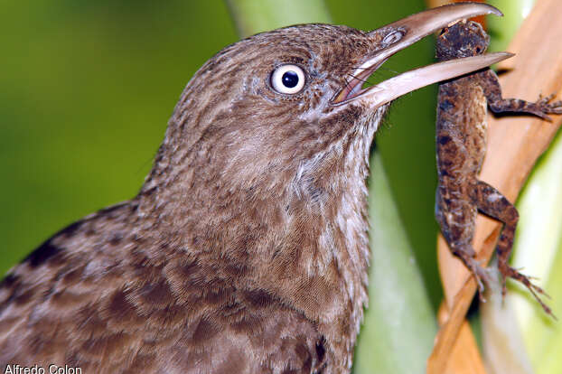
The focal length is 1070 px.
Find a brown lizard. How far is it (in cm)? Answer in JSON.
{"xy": [471, 153], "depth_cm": 17.0}
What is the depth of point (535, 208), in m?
0.181
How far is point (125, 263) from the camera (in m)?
0.180
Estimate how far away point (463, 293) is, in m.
0.164
